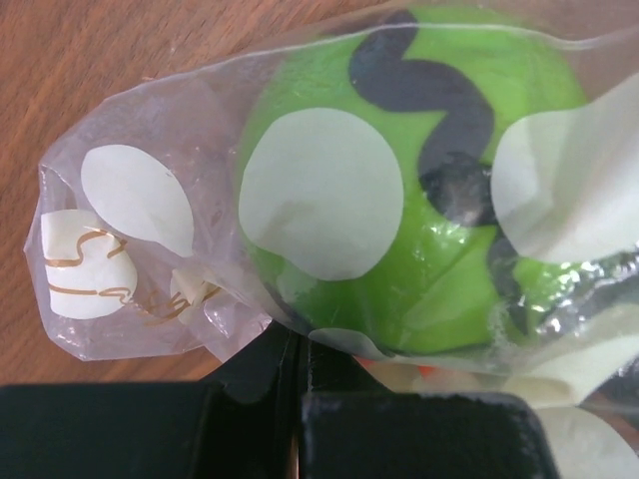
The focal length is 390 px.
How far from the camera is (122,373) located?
199 millimetres

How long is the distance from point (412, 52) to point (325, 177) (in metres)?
0.033

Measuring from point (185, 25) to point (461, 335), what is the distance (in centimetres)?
11.9

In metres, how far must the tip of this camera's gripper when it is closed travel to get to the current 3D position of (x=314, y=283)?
0.061

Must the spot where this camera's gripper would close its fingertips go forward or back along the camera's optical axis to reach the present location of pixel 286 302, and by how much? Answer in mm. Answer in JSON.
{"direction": "back", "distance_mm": 52}

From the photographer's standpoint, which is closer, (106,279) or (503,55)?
(503,55)

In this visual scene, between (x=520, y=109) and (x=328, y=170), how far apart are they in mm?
40

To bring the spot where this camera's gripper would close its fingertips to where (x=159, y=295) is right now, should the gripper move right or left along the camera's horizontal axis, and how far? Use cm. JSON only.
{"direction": "left", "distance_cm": 5.0}

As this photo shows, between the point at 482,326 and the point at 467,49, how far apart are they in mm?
58

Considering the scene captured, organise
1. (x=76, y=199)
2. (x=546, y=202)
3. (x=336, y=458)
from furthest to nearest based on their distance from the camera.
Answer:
(x=76, y=199) → (x=546, y=202) → (x=336, y=458)

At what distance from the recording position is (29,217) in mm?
154

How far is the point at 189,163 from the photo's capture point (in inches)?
4.38

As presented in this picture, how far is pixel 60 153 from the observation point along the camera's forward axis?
128 millimetres

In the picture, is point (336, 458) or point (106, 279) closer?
point (336, 458)

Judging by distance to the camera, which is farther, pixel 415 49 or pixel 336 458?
pixel 415 49

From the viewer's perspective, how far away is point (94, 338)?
144 mm

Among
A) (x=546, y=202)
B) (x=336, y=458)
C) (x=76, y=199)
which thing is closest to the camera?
(x=336, y=458)

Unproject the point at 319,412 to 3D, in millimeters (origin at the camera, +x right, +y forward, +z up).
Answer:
(-1, 32, -14)

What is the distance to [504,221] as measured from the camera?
0.078 metres

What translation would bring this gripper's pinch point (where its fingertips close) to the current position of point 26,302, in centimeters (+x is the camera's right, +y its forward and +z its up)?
(-13.0, 2.9, -0.3)

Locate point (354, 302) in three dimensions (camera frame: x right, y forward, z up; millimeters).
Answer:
(6, 87, -13)

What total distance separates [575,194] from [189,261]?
101 mm

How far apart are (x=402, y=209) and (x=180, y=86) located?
0.283ft

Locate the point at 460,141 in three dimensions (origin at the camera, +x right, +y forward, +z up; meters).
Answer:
(0.027, 0.078, 0.020)

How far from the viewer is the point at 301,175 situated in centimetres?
8.5

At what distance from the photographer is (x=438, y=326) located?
82 millimetres

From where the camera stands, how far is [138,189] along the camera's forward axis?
0.112 metres
